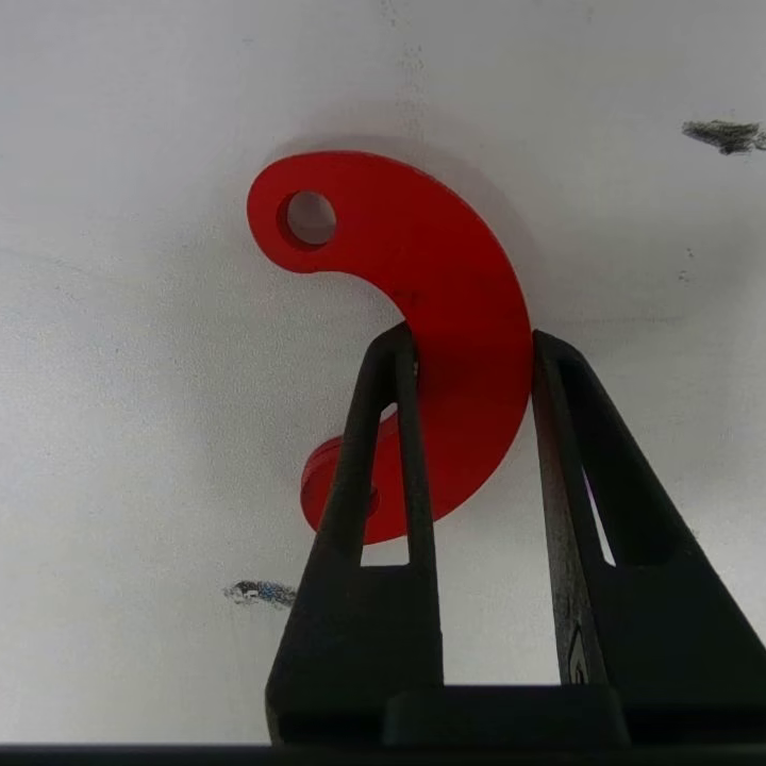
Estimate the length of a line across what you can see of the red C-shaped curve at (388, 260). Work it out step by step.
Physical size ≈ 5.8 cm
Opposite edges: (319, 152), (509, 447)
Apparent size = √((509 − 319)² + (447 − 152)²) = 351 px
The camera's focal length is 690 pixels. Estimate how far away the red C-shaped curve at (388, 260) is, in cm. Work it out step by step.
Distance = focal length × physical size / apparent size = 690 × 5.8 / 351 = 11.4 cm
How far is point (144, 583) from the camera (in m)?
0.14
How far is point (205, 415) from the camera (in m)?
0.13
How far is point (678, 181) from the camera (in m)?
0.12
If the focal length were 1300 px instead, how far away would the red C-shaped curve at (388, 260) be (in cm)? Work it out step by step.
Distance = focal length × physical size / apparent size = 1300 × 5.8 / 351 = 21.5 cm
